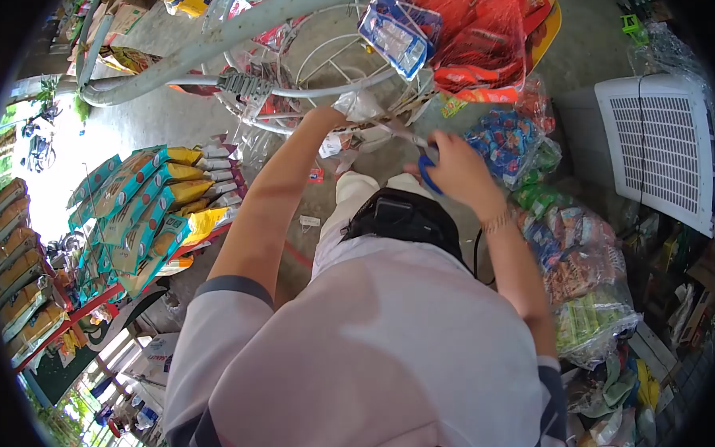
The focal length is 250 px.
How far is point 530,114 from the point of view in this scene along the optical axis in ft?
2.94

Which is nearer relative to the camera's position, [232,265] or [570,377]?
[232,265]

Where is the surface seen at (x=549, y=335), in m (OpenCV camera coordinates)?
(0.279, 0.163, 0.246)

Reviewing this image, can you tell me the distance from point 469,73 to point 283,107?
0.65 metres

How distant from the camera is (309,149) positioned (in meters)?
0.35

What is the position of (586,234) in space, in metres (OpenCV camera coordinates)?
(0.916, 0.039, 0.652)

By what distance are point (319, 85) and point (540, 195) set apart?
1.28 m

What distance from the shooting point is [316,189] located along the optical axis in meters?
1.34

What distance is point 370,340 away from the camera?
0.16 metres

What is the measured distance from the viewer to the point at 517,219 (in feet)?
3.59

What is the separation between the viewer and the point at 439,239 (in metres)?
0.38

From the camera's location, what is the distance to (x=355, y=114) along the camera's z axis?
1002mm

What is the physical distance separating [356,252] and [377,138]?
1.817 ft

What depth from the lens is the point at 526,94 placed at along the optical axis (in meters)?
0.87

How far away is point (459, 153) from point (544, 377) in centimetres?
31.3

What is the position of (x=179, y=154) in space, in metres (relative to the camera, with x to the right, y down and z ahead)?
(-0.628, -0.246, 0.670)

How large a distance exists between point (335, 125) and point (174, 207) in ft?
2.08

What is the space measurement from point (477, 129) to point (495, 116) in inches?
5.03

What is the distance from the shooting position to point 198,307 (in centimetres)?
17.1
